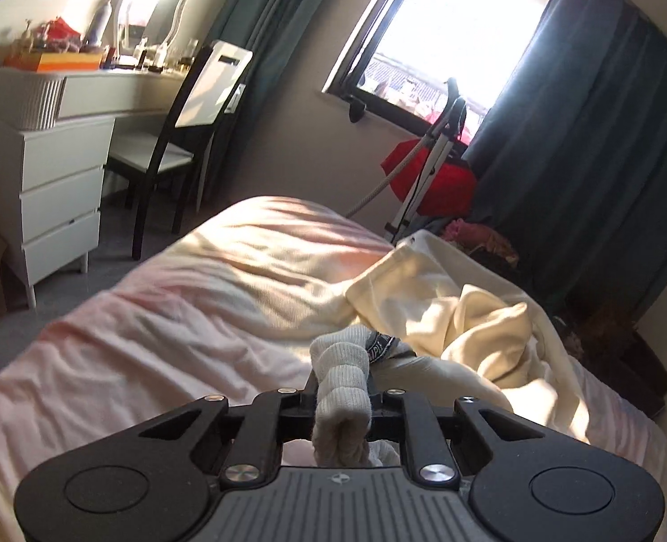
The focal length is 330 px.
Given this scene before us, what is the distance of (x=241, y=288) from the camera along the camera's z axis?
0.399 metres

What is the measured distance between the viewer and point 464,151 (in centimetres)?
149.3

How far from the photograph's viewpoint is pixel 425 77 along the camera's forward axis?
59.79 inches

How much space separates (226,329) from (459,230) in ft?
4.113

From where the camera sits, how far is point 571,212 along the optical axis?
137.5 cm

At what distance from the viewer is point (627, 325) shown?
1.116 m

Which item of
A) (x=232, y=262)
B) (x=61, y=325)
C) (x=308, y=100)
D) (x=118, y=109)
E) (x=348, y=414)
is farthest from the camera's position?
(x=308, y=100)

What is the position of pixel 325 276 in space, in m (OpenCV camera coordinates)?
(-0.012, 0.008, 0.499)

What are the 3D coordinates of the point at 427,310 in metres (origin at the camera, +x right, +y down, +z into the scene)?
(0.144, 0.060, 0.492)

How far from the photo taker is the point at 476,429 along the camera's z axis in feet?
0.233

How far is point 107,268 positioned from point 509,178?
1.821m

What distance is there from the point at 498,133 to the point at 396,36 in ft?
2.568

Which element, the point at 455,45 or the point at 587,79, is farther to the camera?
the point at 455,45

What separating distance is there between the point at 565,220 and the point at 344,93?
1.338 metres

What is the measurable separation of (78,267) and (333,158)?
1321 millimetres

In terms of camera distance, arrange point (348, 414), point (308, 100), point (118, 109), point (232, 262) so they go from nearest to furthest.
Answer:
point (348, 414), point (232, 262), point (118, 109), point (308, 100)

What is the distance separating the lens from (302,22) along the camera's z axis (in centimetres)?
138.1

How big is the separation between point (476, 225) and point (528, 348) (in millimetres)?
1074

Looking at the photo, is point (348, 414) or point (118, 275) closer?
point (348, 414)

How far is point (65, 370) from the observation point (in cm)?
20.2

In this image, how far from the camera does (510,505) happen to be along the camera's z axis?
0.042m

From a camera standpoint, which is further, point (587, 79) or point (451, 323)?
point (587, 79)

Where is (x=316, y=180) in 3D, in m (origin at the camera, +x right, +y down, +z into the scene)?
(-0.095, -0.487, 1.749)
